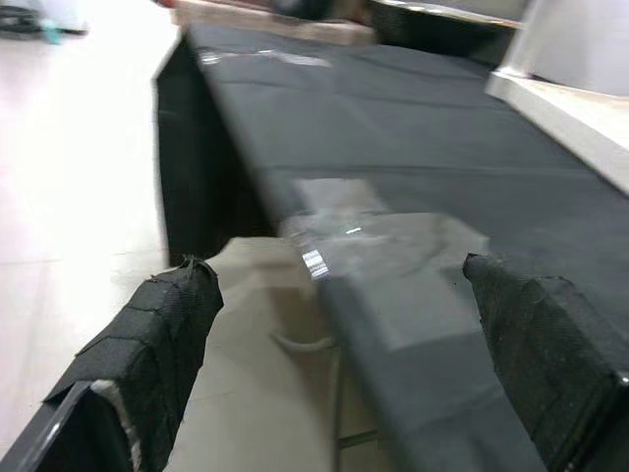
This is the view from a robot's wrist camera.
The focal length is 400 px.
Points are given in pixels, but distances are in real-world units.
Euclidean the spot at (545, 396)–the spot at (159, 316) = 7 cm
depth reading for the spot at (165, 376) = 7 cm
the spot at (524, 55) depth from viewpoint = 63 cm
